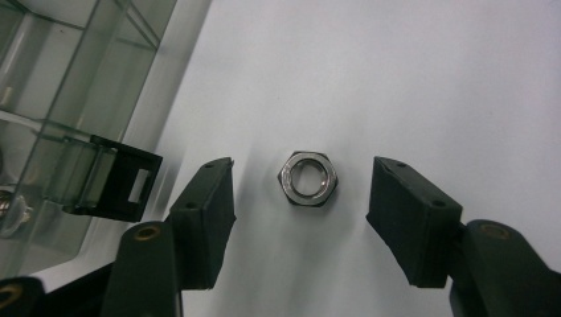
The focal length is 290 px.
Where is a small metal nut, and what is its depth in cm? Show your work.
Position in the image: (312, 201)
Edges: (279, 179), (336, 179)
Size in the image = 336 - 279 = 57 px
Real size ~ 2.2 cm
Depth = focal length * real size / size in the image = 290 * 2.2 / 57 = 11.2 cm
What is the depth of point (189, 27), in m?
0.129
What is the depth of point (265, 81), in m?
0.126
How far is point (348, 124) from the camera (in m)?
0.124
